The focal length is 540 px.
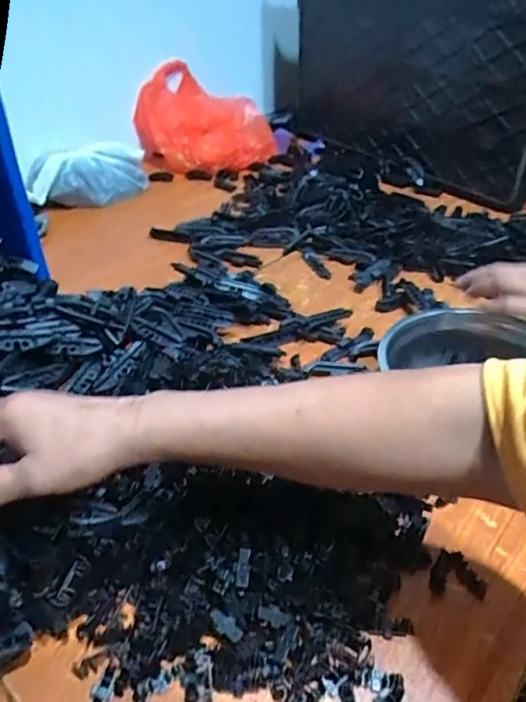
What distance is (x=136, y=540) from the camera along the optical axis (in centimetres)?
40.7

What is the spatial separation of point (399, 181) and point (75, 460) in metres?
0.928

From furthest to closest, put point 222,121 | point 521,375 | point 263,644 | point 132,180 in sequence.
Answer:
point 222,121
point 132,180
point 263,644
point 521,375

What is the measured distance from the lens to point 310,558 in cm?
39.9

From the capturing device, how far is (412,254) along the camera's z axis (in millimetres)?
795

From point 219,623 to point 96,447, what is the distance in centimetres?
15.1

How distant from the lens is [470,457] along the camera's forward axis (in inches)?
11.92

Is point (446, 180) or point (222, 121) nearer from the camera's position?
point (446, 180)

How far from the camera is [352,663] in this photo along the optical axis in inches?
14.06

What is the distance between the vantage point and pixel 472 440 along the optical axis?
0.300 metres

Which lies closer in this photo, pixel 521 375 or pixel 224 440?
pixel 521 375

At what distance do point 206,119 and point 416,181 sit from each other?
48.8 centimetres

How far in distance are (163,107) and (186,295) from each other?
685 mm

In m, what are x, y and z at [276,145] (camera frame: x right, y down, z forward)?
(0.031, -0.475, 1.252)

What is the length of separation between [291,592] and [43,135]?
1262 mm

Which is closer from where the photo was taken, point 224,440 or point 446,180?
point 224,440

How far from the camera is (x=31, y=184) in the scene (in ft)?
3.140

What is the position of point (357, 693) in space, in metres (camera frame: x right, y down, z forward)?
(0.060, 0.217, 0.344)

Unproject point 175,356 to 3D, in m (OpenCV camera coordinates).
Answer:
(-0.092, 0.005, 0.569)

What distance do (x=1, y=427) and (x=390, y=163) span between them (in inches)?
38.66

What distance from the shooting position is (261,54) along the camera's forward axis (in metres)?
1.468

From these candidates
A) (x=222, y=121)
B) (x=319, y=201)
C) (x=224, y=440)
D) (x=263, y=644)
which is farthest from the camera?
(x=222, y=121)

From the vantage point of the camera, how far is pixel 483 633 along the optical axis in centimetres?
37.7
